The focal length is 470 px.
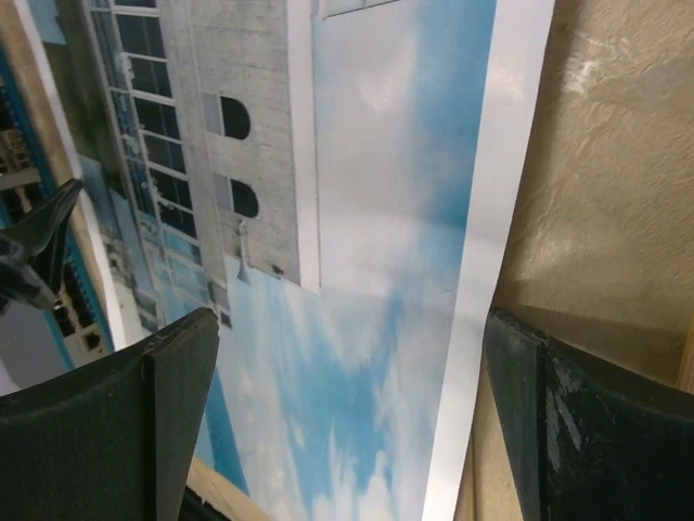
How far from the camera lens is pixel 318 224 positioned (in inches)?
7.12

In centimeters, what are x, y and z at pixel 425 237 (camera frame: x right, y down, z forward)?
(2.5, -0.7, 15.2)

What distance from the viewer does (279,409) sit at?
0.259 meters

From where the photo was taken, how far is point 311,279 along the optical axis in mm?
197

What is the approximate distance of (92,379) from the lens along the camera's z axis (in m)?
0.088

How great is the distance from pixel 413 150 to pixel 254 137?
2.84 inches

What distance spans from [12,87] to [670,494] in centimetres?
41.7

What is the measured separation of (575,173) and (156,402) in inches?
4.51

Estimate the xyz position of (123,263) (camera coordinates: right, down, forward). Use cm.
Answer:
(-15.1, 0.2, 31.9)

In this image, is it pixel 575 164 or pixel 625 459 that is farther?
pixel 575 164

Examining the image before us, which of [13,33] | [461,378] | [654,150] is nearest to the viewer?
[654,150]

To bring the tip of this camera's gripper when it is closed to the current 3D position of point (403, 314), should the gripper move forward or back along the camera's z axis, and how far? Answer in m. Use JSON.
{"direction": "forward", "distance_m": 0.021}

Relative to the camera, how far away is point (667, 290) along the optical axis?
0.382 ft

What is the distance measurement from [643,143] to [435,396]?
0.111 m

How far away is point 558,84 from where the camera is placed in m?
0.114

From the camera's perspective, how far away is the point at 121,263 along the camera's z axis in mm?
321

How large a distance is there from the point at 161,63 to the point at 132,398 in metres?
0.163

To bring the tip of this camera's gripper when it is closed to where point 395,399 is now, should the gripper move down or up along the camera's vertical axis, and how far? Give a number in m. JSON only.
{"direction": "down", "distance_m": 0.040}

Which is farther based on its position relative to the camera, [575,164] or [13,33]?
[13,33]

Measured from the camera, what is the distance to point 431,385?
0.176 meters

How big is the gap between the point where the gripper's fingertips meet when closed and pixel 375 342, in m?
0.041

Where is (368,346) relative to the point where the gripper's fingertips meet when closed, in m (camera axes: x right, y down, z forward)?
(0.008, 0.017, 0.042)

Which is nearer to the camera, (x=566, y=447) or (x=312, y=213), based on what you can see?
(x=566, y=447)

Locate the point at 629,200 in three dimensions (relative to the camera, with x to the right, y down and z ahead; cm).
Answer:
(7.0, -1.5, 11.4)

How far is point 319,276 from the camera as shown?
0.632ft

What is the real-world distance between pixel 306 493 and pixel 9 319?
1.187ft

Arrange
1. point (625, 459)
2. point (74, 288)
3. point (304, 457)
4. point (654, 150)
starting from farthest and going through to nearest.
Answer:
point (74, 288)
point (304, 457)
point (654, 150)
point (625, 459)
